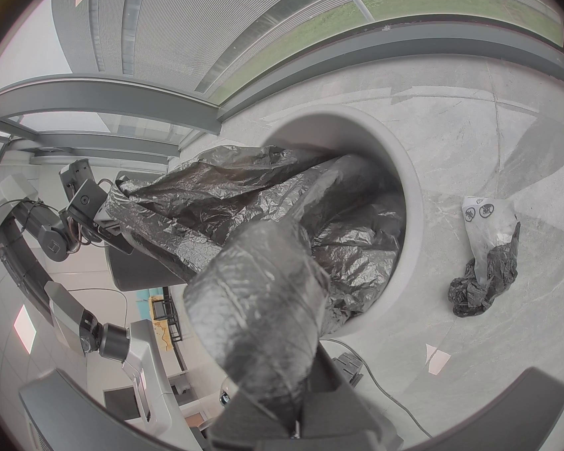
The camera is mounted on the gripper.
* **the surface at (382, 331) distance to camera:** 292mm
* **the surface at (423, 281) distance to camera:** 245mm
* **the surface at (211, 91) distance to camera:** 671mm
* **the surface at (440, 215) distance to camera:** 225mm
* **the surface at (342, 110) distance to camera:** 121mm
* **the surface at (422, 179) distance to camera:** 247mm
